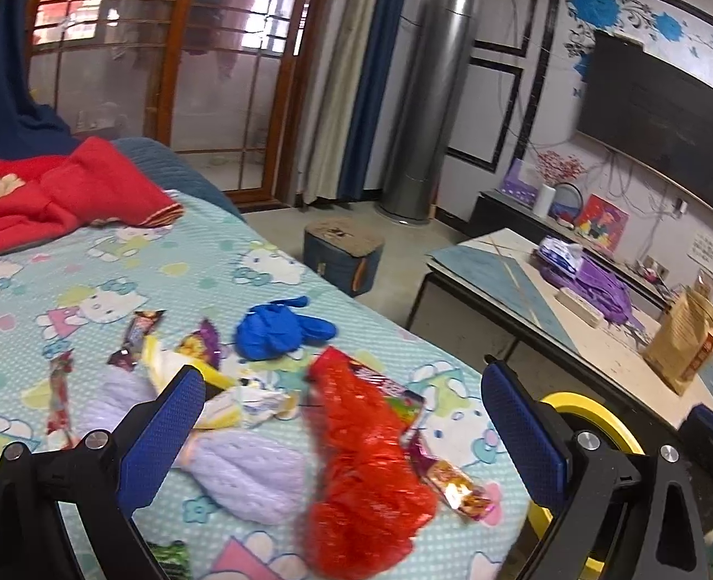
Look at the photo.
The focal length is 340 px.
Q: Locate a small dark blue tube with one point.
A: not in the image
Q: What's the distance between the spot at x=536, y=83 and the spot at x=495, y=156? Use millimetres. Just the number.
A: 628
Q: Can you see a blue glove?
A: yes
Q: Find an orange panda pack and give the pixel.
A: not in this picture
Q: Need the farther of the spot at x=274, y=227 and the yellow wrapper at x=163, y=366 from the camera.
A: spot at x=274, y=227
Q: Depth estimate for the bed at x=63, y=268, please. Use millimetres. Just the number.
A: 289
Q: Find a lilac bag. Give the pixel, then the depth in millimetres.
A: x=240, y=467, 163 mm
